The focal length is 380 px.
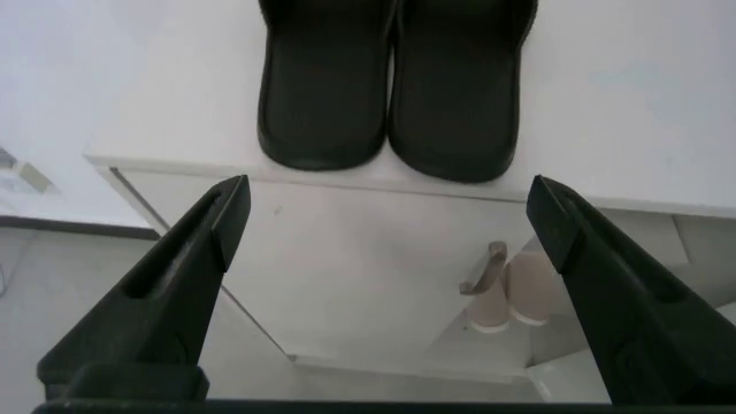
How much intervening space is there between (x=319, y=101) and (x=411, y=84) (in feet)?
0.203

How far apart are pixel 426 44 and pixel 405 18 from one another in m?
0.031

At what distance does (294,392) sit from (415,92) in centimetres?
69.8

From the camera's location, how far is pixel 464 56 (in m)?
0.256

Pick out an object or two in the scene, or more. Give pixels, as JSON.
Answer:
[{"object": "curved handle", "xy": [492, 270]}]

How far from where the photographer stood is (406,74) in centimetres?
25.2

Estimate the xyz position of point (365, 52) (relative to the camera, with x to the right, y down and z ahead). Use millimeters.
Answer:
(-1, -106, 257)

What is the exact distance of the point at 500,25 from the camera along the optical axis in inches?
10.46

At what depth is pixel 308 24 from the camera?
0.269 metres

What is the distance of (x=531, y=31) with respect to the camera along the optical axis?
0.992 ft

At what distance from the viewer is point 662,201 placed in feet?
0.744

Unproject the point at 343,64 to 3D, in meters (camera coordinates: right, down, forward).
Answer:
(-0.015, -0.096, 0.253)

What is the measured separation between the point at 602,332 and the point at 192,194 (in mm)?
265

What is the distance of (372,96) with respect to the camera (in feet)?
0.799

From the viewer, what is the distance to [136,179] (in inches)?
10.56
